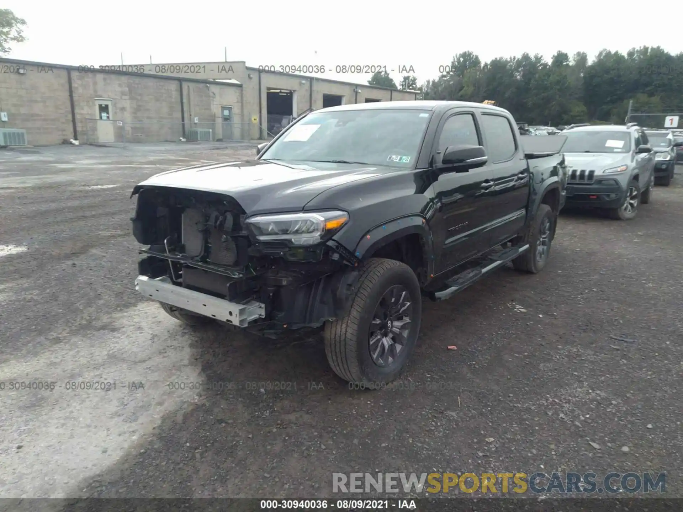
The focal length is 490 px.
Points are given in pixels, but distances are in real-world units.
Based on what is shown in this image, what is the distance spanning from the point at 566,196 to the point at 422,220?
7.35m

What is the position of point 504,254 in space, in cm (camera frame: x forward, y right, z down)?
(526, 175, -2)

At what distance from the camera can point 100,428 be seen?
9.83 feet

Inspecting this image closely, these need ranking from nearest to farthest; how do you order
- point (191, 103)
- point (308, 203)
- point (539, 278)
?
point (308, 203), point (539, 278), point (191, 103)

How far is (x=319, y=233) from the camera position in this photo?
9.27 feet

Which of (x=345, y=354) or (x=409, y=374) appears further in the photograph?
(x=409, y=374)

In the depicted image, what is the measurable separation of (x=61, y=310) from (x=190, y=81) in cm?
2948

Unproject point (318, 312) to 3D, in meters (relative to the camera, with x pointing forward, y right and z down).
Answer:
(3.03, -0.14, 0.35)

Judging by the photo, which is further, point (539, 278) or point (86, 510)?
point (539, 278)

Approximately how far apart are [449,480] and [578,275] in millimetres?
4414

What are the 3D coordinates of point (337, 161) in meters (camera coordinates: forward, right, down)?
(4.02, -0.03, -0.77)

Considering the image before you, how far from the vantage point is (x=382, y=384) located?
3449 mm

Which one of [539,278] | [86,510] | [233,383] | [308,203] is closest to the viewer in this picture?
[86,510]

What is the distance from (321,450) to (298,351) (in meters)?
1.22

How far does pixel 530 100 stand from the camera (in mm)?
61469

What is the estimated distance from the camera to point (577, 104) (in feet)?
199

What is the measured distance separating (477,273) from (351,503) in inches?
101

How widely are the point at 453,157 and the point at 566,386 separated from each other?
1.86m

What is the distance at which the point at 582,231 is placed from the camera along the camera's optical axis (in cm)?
877

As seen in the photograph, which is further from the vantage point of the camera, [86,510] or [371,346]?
[371,346]

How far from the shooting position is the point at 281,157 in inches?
176

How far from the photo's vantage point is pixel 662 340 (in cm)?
431

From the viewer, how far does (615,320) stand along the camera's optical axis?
4742 millimetres
